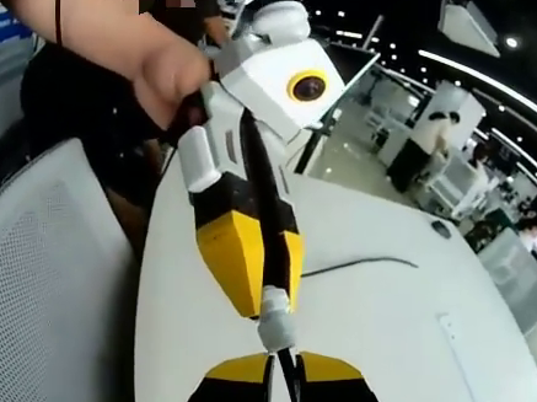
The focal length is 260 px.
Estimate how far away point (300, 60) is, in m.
0.130
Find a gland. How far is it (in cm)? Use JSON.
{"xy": [275, 317], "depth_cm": 11.3}
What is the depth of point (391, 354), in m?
0.359
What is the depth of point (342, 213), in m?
0.632
